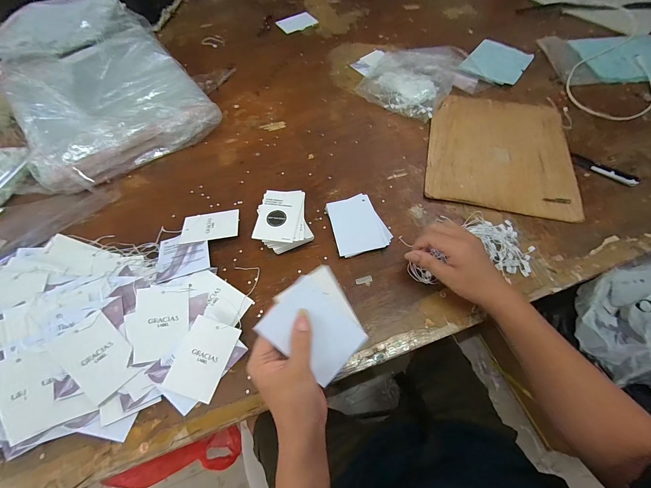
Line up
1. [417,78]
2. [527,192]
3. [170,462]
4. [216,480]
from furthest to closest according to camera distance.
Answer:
[216,480] → [170,462] → [417,78] → [527,192]

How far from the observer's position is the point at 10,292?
1.104 feet

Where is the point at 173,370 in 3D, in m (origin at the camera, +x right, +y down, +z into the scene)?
(-0.186, 0.155, 0.334)

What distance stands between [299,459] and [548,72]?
838 millimetres

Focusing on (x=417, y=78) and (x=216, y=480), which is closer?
(x=417, y=78)

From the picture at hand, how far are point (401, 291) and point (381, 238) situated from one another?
84mm

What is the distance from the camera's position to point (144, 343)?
13.23 inches

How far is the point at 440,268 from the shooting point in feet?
1.11

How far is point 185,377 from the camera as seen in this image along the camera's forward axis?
1.094 ft

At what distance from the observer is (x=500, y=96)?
22.46 inches

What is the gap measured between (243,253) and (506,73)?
2.179 feet

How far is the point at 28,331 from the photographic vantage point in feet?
1.03

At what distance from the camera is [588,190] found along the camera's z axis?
0.45 m

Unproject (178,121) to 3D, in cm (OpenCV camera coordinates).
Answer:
(-27.5, -23.0, 51.2)

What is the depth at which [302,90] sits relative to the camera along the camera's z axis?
0.61 meters

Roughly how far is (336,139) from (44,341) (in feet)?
1.69

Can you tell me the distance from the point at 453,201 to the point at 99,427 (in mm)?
563

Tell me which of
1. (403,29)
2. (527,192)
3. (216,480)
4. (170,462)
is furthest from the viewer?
(216,480)

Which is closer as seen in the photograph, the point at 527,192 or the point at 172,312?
the point at 172,312

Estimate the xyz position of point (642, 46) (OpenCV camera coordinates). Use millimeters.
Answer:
(686, -428, 592)

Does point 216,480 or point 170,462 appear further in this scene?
point 216,480

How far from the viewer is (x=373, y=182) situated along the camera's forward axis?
0.48 meters

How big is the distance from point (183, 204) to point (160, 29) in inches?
23.48
